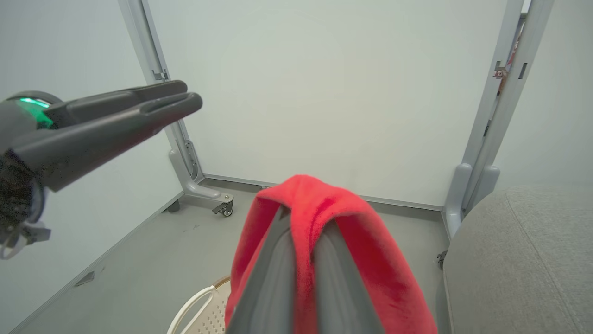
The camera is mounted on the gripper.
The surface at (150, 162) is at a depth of 28.9 inches.
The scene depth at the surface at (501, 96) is 20.4 inches.
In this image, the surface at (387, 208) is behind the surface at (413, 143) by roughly 7.4 inches.
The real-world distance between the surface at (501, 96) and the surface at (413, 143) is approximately 8.6 inches.
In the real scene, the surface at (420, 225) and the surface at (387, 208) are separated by 4.8 inches, point to point.
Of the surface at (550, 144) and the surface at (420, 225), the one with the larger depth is the surface at (420, 225).
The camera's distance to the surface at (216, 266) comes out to 26.4 inches.
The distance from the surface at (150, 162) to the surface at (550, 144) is 44.0 inches.
